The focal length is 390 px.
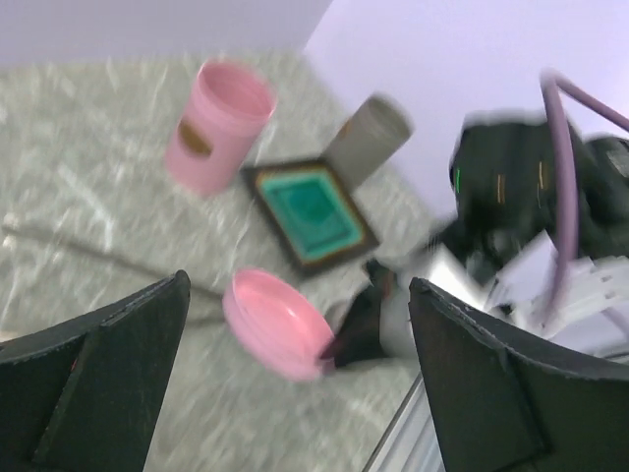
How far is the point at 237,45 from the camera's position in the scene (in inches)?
31.57

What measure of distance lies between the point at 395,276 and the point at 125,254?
0.343 m

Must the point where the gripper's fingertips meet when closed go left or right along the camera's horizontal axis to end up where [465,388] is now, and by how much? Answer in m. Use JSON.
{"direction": "right", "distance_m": 0.043}

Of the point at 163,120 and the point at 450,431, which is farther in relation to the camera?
the point at 163,120

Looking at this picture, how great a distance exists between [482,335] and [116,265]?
0.451 metres

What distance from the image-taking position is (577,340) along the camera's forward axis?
860mm

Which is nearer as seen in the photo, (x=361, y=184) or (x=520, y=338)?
(x=520, y=338)

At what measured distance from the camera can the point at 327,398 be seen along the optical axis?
1.684 feet

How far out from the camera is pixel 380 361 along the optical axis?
0.284m

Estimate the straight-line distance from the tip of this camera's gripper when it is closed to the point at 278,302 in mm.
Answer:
228

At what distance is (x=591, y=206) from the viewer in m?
0.257

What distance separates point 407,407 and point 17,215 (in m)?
0.569

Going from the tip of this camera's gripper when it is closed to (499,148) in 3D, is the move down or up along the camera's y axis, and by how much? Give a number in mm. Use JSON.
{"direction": "up", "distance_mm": 69}

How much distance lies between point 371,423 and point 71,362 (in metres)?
0.525

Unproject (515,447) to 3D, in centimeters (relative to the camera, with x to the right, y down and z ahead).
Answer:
(3.8, 3.9, 7.2)

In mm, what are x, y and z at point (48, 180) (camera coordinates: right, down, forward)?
(-318, -70, 457)

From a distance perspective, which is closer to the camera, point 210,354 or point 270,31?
point 210,354

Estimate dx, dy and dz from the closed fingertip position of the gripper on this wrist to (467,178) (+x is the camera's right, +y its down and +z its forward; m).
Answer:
(0.094, -0.052, 0.070)

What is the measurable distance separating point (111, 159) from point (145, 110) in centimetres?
12.1

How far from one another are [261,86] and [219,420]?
42.5cm

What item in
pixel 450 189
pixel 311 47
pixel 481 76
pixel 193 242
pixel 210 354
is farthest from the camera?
pixel 311 47

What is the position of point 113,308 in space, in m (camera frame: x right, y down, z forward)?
(-0.056, 0.019, 0.107)

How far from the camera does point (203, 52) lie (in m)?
0.748

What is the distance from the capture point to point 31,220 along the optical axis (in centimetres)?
42.4

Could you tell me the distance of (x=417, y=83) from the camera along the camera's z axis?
0.860 m

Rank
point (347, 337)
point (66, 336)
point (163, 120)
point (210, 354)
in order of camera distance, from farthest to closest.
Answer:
point (163, 120), point (210, 354), point (347, 337), point (66, 336)

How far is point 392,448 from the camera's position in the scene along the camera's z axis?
52.8 centimetres
